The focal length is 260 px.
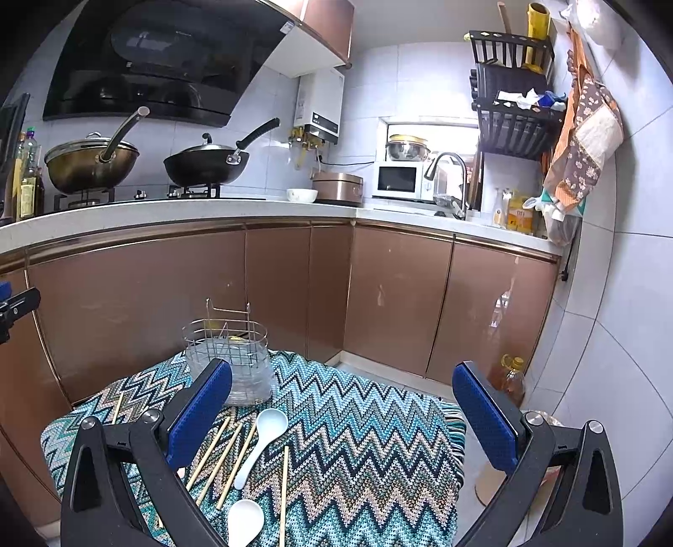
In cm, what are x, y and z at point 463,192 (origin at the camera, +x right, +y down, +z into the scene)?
(64.9, -50.6, 122.2)

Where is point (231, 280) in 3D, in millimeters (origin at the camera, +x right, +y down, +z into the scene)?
(-295, -15, 649)

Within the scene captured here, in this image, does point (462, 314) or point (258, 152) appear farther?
point (258, 152)

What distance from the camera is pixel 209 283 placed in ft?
1.922

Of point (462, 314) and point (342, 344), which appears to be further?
point (342, 344)

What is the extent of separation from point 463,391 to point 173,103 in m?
1.214

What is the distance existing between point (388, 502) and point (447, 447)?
139 mm

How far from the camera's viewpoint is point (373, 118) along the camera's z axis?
4.983 ft

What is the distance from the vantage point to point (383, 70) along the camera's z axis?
137.4cm

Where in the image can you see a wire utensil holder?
(229, 358)

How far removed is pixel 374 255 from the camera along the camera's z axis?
1134 mm

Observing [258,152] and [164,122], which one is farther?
[258,152]

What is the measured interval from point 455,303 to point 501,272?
0.755ft

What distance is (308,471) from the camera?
286 mm

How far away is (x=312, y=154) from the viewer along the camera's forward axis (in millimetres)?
1591

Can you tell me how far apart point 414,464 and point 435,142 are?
165.6 centimetres

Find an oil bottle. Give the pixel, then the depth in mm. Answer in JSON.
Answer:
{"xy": [513, 379], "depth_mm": 803}

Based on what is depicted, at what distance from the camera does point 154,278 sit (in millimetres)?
449

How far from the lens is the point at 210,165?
2.225 feet

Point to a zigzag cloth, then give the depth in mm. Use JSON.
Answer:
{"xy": [358, 442], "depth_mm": 347}
